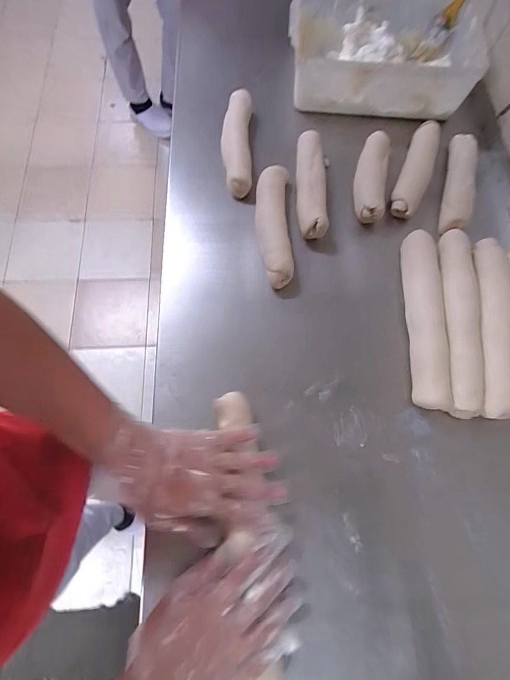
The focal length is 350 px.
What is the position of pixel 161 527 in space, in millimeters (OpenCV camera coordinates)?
(-104, 209, 392)

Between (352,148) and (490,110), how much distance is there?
30.4 centimetres

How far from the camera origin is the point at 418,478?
18.84 inches

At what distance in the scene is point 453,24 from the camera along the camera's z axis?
2.395 feet

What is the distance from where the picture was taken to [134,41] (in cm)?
165.1

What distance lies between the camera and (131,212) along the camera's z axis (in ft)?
5.271

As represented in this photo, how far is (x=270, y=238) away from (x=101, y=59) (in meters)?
1.898

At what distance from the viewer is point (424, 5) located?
72.2 cm

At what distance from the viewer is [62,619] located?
1093mm

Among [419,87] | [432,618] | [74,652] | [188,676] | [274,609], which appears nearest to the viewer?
[188,676]

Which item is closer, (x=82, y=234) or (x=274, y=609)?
(x=274, y=609)

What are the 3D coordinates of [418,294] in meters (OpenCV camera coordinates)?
(0.251, -0.069, 0.540)

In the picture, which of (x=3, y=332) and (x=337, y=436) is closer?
(x=3, y=332)

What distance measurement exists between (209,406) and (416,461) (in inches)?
11.71

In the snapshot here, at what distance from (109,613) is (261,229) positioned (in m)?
1.261

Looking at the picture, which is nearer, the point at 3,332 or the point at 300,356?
the point at 3,332

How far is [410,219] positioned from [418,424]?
0.349 m

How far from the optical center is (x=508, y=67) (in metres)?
0.656

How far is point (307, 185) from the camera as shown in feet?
1.993

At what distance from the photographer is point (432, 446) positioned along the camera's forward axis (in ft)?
1.618

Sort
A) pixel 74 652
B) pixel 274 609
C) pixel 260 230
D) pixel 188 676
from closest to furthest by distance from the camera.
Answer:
pixel 188 676
pixel 274 609
pixel 260 230
pixel 74 652

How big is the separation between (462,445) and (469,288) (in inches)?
9.56

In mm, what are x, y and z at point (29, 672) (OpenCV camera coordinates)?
(-668, 985, 1045)
